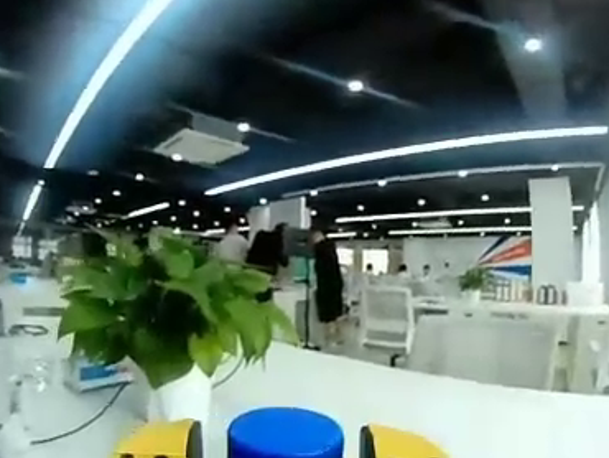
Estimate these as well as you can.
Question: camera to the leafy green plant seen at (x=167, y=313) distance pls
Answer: 1.4 ft

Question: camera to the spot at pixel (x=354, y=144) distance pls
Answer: 13.4 ft

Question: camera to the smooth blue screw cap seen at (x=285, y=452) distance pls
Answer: 0.3 ft

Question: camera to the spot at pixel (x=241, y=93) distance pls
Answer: 10.7 ft

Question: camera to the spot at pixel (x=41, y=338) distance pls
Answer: 2.9 ft

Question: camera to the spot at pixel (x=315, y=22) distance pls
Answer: 7.7 ft

